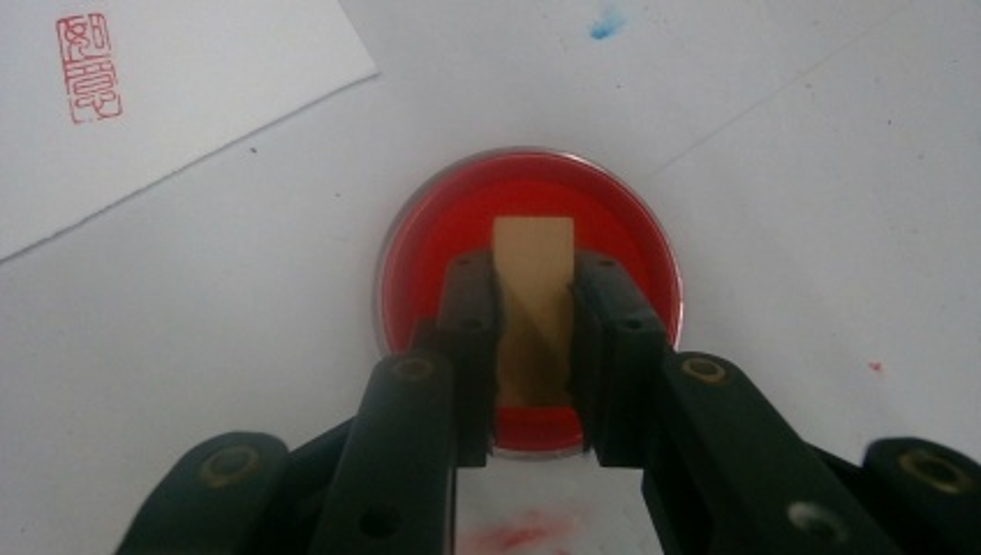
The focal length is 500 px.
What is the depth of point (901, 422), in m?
0.15
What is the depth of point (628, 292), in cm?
8.5
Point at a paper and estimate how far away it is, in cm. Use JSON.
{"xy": [142, 82], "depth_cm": 14.0}
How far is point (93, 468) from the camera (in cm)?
12.5
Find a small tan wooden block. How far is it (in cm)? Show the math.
Location: (533, 239)
Opposite edges: (533, 218), (533, 405)
Apparent size = 405 − 218 = 187 px
Physical size ≈ 3.6 cm
Depth = focal length × physical size ÷ apparent size = 500 × 3.6 ÷ 187 = 9.6 cm
